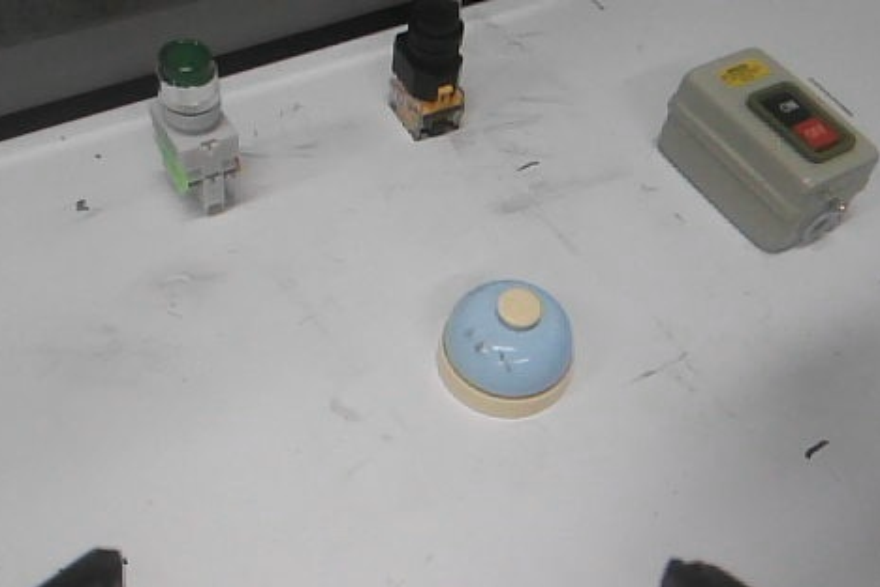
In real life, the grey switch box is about 4.3 in long.
